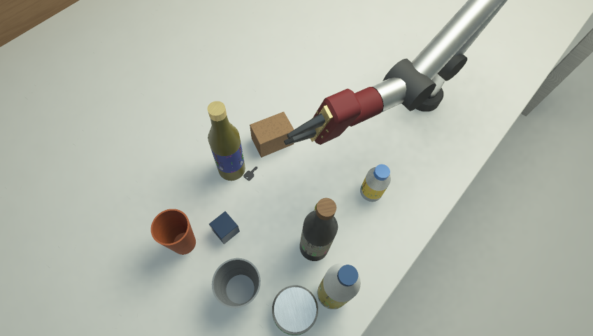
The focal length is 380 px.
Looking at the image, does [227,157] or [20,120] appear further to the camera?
[20,120]

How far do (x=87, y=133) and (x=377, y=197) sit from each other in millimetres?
673

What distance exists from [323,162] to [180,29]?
54.8cm

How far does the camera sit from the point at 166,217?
696 mm

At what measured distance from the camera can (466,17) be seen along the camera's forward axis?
644 mm

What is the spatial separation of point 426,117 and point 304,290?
51.6 centimetres

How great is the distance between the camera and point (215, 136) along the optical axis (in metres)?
0.687

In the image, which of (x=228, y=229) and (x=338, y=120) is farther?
(x=228, y=229)

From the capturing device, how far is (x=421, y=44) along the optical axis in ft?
3.393

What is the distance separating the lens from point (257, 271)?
0.671 metres

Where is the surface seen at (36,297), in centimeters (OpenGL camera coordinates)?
(-48.9, -24.4, -71.0)

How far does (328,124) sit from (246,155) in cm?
32.2

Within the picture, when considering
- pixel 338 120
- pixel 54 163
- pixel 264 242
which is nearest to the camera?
pixel 338 120

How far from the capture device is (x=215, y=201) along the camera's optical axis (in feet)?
2.654

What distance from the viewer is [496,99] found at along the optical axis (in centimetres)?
96.1

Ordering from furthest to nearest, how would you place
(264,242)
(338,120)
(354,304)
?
(264,242), (354,304), (338,120)

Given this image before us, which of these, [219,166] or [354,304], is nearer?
[354,304]

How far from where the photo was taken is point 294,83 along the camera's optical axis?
0.958 meters

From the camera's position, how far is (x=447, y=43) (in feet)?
2.101

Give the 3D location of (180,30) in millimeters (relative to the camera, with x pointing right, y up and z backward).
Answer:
(-315, 372, -1022)

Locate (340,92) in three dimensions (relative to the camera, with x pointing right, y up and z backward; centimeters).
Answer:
(6.6, 11.2, -56.4)

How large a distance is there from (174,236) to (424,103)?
0.641 m

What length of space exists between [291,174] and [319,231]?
0.250 meters
